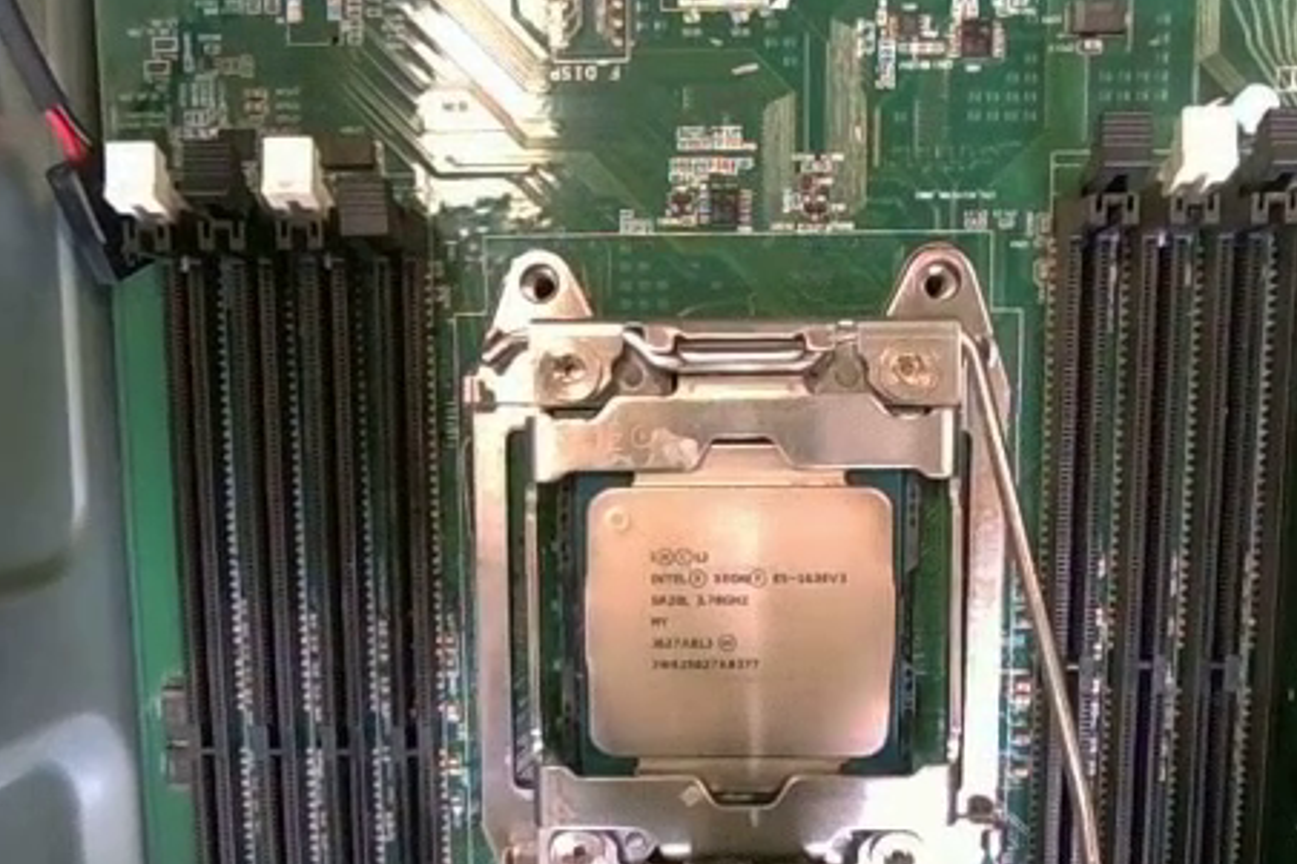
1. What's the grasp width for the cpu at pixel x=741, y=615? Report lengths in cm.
4.3 cm
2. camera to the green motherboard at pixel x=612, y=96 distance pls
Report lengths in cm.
15.6 cm
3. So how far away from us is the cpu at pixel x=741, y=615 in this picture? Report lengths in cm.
15.7 cm
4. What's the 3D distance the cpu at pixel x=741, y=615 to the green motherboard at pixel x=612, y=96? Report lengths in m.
0.074 m
